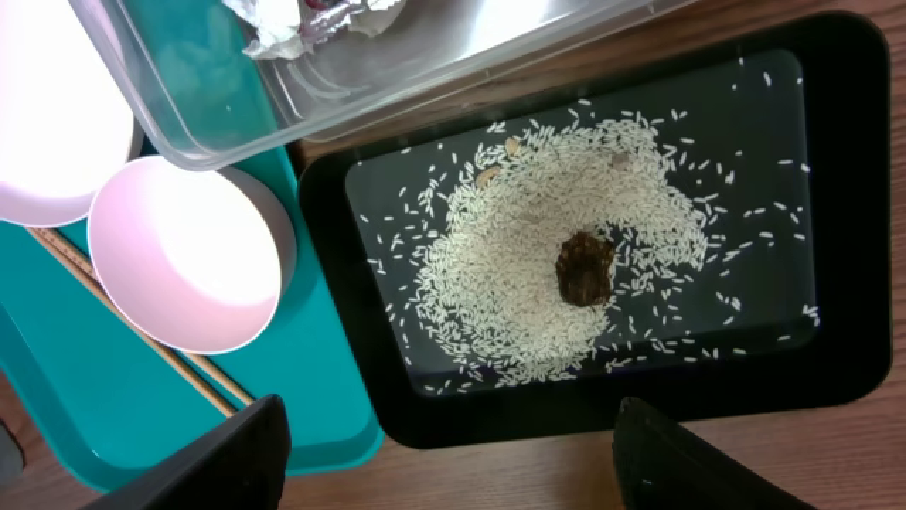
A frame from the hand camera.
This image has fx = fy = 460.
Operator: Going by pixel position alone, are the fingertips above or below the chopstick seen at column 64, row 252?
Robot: In the photo, the fingertips are below the chopstick seen at column 64, row 252.
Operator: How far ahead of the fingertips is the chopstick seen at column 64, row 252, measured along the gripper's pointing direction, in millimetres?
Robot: Around 221 mm forward.
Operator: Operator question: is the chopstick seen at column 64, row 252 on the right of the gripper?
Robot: no
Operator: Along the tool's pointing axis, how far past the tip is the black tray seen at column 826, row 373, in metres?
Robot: Approx. 0.129 m.
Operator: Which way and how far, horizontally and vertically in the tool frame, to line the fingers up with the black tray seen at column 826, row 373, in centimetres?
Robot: Shift 20.6 cm to the right and 9.2 cm down.
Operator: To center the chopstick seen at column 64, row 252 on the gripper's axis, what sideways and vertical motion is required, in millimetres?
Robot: The sideways and vertical offset from the gripper's axis to the chopstick seen at column 64, row 252 is 276 mm to the left and 63 mm down.
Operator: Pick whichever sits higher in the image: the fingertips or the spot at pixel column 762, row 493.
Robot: The fingertips are higher in the image.
